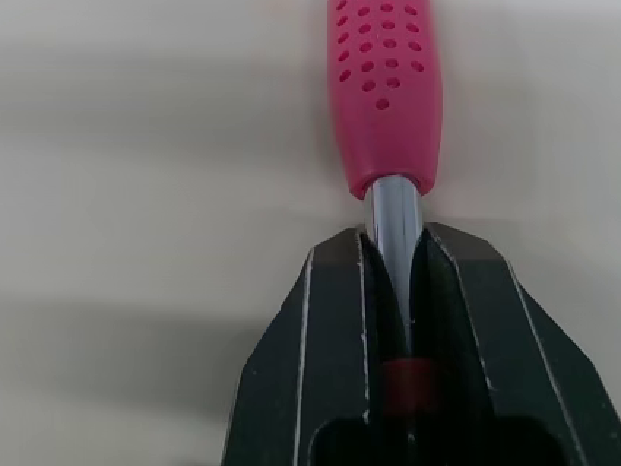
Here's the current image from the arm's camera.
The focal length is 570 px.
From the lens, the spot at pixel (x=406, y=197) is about 91 millimetres away.
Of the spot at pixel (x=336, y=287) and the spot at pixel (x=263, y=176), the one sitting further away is the spot at pixel (x=263, y=176).
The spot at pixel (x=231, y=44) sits 133 millimetres from the camera.
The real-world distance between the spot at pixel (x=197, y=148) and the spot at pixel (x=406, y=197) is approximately 50 millimetres.
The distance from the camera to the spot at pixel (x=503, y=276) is 70 millimetres.
